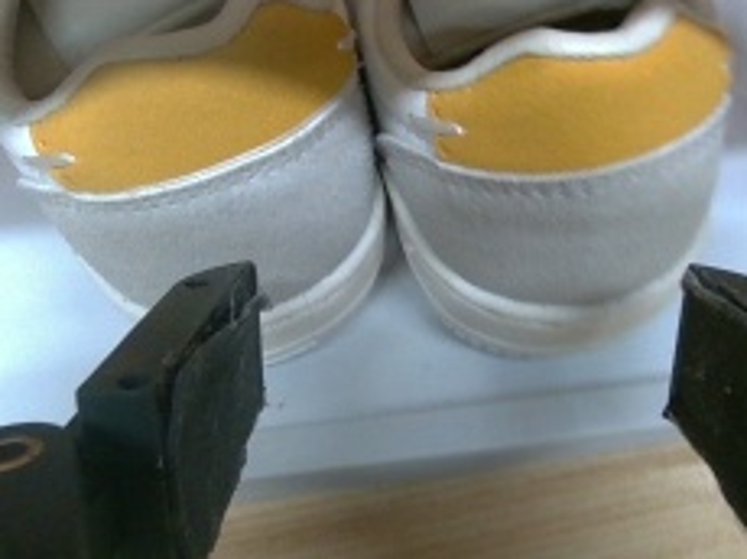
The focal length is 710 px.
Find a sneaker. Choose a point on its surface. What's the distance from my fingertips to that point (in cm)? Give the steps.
Where the fingertips would meet: at (463, 320), depth ≈ 11.4 cm
Sneaker: at (138, 4), depth ≈ 11.7 cm
Ahead = object depth - fingertip depth = 11.7 - 11.4 = 0.3 cm
Right of the fingertips ≈ -5.4 cm
Down from the fingertips ≈ -5.2 cm
Total distance = sqrt(ahead^2 + right^2 + down^2) = sqrt(0.3^2 + (-5.4)^2 + (-5.2)^2) = 7.5 cm
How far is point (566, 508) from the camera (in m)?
0.14
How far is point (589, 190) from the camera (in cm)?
10.2
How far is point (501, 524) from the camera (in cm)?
13.6
